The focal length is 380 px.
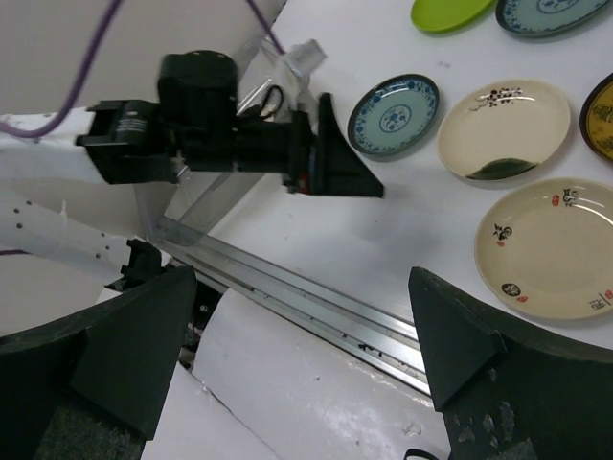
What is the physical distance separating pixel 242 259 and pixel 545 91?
0.504m

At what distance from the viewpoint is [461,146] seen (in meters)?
0.496

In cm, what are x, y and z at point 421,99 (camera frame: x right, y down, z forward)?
(16.2, -19.4, 56.7)

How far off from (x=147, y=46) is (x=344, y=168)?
69.3cm

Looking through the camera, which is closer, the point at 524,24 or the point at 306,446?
the point at 306,446

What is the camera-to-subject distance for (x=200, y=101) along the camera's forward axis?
0.316 metres

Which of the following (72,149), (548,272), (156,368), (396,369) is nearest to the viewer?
(156,368)

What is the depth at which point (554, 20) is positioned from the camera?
1.620 ft

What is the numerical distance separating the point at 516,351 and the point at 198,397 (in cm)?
59.6

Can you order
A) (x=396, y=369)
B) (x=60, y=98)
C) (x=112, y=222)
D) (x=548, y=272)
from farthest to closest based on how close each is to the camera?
(x=112, y=222) > (x=60, y=98) > (x=396, y=369) > (x=548, y=272)

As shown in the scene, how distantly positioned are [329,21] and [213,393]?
30.43 inches

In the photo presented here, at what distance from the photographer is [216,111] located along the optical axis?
0.326 meters

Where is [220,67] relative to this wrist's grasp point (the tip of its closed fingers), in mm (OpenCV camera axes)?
(-76, -159, 178)

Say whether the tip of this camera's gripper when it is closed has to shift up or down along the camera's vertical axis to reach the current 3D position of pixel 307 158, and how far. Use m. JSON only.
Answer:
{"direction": "up", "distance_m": 0.086}

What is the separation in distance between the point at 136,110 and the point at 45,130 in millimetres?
85

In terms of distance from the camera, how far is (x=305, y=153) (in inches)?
14.28

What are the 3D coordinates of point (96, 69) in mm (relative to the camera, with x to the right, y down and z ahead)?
(-451, -326, 767)

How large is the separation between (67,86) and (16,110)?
10.0 cm

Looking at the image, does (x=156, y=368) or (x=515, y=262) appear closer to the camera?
(x=156, y=368)

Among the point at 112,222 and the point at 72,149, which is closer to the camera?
the point at 72,149

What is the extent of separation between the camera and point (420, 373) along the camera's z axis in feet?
1.344

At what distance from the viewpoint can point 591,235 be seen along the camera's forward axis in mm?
369

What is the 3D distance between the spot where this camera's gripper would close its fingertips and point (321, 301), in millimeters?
385

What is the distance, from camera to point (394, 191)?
1.737 feet

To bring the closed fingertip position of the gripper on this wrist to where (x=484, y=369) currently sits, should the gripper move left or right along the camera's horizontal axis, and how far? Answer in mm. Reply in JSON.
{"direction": "right", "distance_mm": 43}

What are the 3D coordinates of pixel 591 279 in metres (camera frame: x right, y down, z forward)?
(0.263, 0.050, 0.354)

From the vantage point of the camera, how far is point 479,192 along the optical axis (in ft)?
1.496
